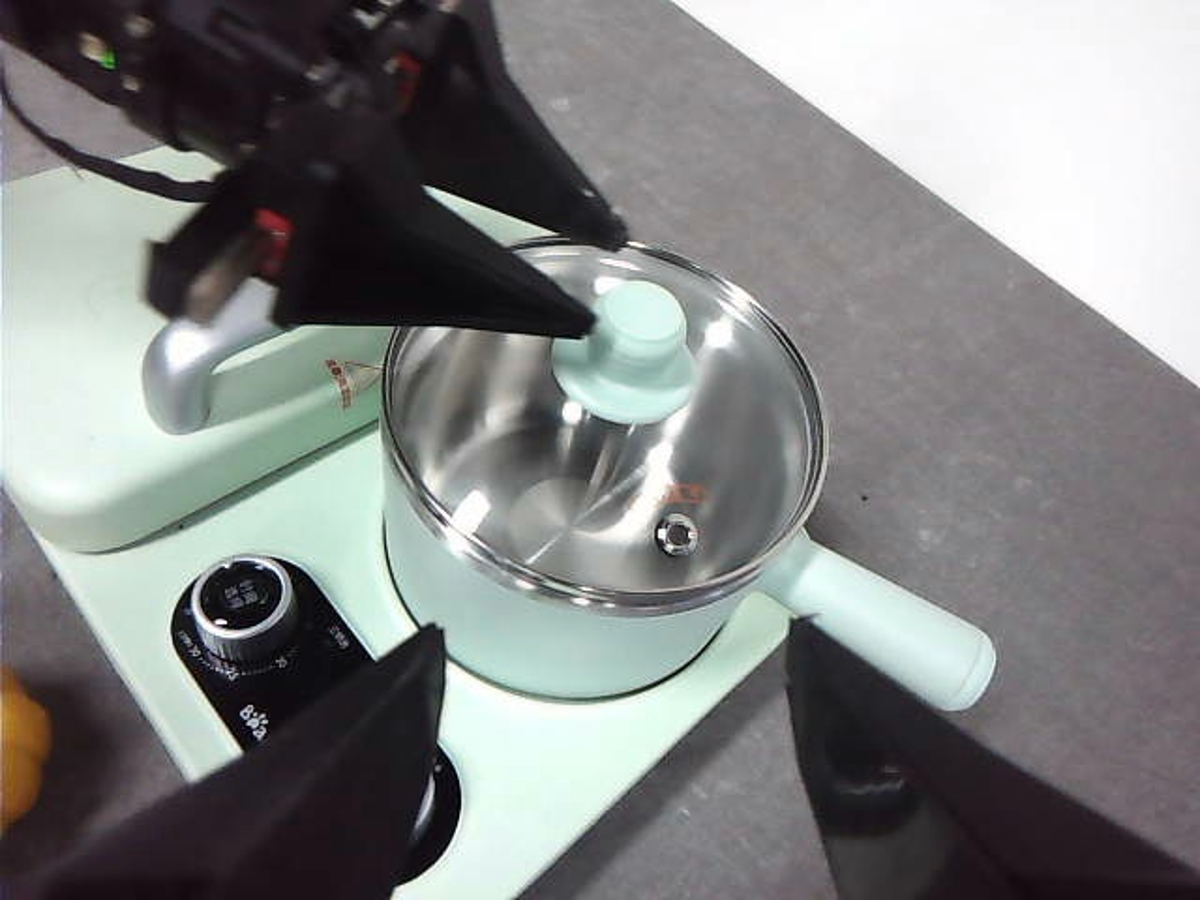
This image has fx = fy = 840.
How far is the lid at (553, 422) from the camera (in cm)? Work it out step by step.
Physical size ≈ 15.3 cm
Opposite edges: (385, 409), (824, 445)
Apparent size = √((824 − 385)² + (445 − 409)²) = 440 px
Distance from the camera = focal length × physical size ÷ apparent size = 840 × 15.3 ÷ 440 = 29.2 cm
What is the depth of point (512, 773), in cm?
30.2
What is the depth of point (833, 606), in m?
0.302
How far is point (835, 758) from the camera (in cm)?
10.1
